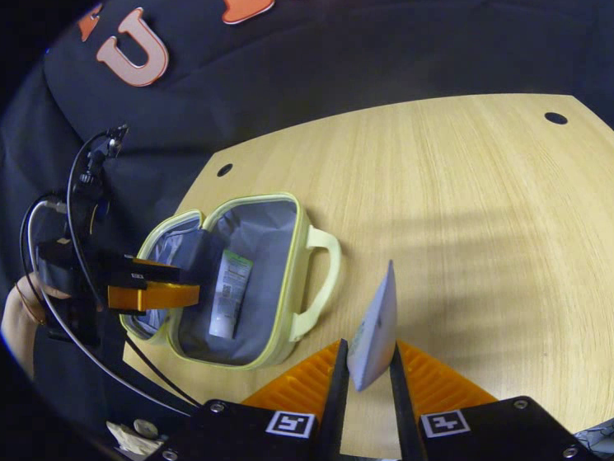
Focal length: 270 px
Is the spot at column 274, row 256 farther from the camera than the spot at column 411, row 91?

No

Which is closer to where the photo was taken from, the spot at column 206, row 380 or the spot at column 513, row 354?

spot at column 513, row 354

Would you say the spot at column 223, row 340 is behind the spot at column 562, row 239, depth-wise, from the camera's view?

Yes

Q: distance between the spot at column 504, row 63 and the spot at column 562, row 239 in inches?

18.2

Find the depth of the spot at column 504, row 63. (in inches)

13.8

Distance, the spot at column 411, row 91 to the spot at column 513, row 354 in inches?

24.7

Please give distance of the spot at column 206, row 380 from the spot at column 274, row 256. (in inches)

10.8

